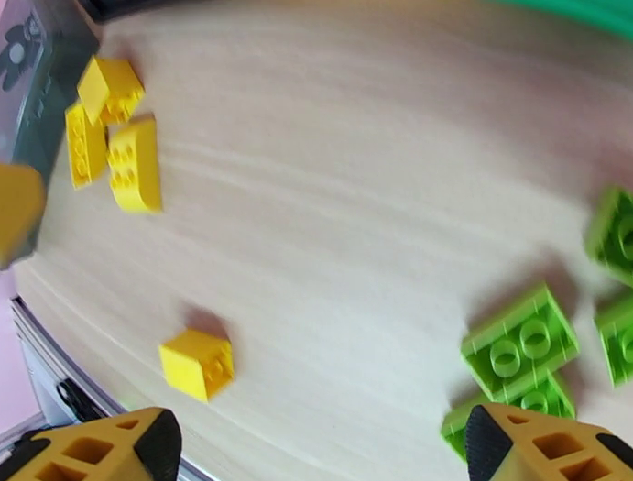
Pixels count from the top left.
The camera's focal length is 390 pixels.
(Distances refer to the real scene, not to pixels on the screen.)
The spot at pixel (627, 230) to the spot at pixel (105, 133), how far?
13 inches
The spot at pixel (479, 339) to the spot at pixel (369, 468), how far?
5 inches
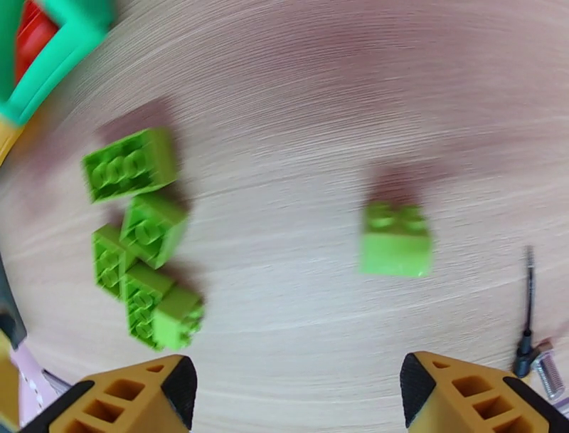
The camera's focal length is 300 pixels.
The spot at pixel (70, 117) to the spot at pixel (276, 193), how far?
7 inches
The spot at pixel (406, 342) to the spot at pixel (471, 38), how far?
7 inches
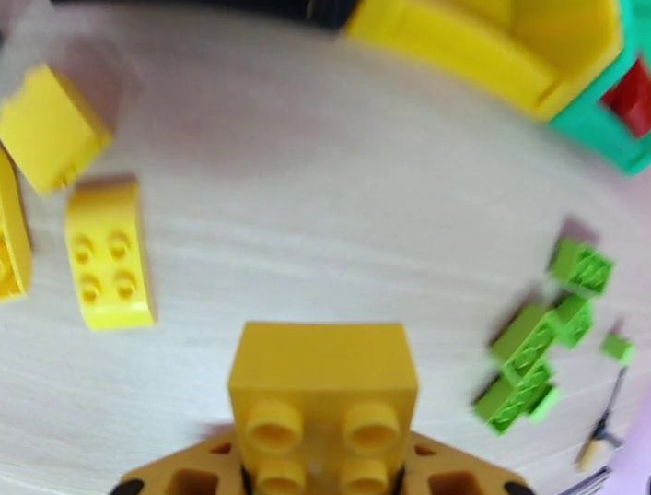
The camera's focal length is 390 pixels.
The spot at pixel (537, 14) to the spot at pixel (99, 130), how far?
9 inches
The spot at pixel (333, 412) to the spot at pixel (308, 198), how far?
5 inches
